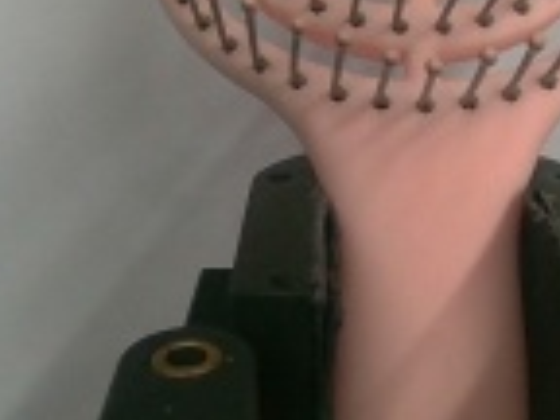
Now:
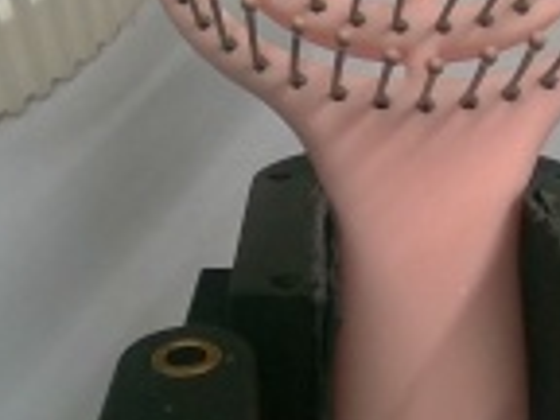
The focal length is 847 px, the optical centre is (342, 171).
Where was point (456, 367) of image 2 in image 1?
moved
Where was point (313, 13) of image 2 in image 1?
moved
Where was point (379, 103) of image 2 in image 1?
moved
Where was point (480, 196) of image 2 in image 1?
moved
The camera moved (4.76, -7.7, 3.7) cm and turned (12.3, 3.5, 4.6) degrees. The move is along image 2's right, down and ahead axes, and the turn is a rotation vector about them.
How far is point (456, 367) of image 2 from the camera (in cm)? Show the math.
In image 1: it moved, so can't triangulate
Estimated depth ≈ 8.7 cm
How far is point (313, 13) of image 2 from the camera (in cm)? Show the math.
In image 1: it moved, so can't triangulate
Estimated depth ≈ 8.4 cm
